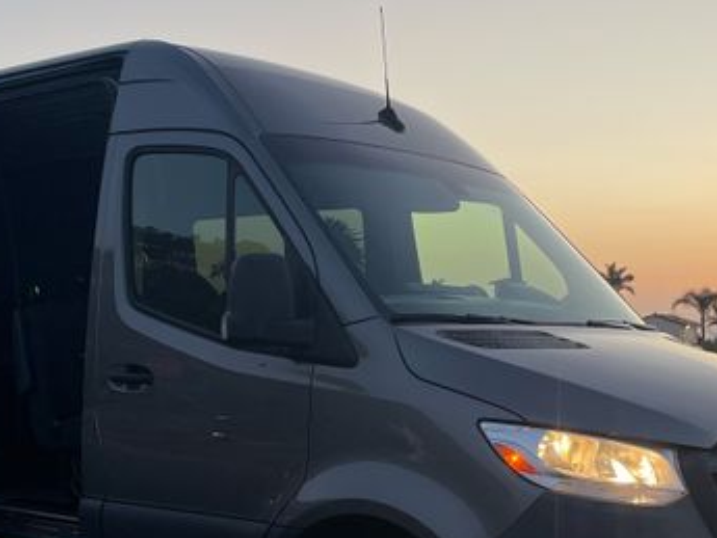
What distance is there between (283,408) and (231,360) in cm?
32

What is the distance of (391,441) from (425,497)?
8.9 inches

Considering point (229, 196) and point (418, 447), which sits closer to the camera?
point (418, 447)

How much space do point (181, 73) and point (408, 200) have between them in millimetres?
1065

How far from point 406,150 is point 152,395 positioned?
1532 millimetres

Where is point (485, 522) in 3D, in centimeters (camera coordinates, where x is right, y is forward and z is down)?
(39, 382, 79)

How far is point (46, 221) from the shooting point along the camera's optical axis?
7141 mm

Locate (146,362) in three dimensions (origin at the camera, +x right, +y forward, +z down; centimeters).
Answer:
(-85, 491, 38)

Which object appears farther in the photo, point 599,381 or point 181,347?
point 181,347

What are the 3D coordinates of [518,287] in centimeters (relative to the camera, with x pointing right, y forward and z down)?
(65, 508, 8)

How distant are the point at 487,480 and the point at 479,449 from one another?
10 cm

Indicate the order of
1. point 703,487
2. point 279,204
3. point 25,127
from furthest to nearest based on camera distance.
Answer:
point 25,127
point 279,204
point 703,487

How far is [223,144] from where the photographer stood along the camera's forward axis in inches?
191

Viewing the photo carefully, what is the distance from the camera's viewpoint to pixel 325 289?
4364mm

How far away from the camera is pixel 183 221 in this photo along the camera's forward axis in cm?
499

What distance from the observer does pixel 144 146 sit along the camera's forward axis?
519cm

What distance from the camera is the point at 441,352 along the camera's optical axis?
4077 millimetres

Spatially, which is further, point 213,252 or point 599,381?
point 213,252

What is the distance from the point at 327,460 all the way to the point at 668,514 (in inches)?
45.9

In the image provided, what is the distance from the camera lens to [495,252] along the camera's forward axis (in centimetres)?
522

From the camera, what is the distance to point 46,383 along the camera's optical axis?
7.05m

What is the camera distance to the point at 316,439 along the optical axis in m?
4.30

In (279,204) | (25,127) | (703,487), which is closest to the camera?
(703,487)
